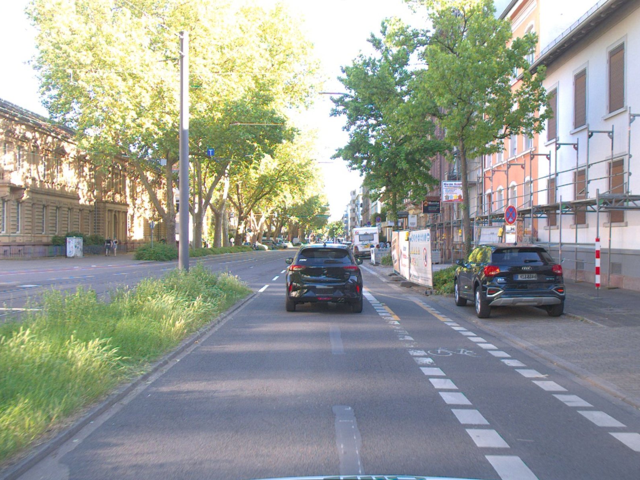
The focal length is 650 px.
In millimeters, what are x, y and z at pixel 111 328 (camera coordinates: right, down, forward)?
(-2706, 1087, 8467)

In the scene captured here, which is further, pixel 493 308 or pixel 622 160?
pixel 622 160

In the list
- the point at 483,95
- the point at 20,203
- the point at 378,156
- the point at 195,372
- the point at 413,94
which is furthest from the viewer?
the point at 20,203

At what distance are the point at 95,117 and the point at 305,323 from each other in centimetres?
3615

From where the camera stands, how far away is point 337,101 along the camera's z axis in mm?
40491

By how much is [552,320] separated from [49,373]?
977 cm

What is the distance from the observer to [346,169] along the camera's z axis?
42.4m

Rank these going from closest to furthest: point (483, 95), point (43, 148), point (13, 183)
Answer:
point (483, 95) → point (13, 183) → point (43, 148)

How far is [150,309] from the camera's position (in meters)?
10.3

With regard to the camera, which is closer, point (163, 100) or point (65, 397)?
point (65, 397)

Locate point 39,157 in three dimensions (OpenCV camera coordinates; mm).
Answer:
(-23326, -6564, 54566)

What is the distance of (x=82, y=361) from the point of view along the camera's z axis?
610 cm

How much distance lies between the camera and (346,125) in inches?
1588

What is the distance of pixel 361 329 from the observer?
1143 centimetres

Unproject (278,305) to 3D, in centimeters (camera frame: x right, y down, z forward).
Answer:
(-98, 148, 1538)

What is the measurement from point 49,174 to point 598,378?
184ft

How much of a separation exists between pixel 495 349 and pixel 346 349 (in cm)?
225

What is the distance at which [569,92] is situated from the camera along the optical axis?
75.8 feet

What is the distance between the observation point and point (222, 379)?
718 cm

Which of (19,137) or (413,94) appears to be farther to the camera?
(19,137)

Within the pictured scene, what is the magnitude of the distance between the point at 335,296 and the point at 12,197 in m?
42.9

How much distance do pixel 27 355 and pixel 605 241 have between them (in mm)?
18151

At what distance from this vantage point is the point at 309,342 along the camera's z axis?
1000 cm
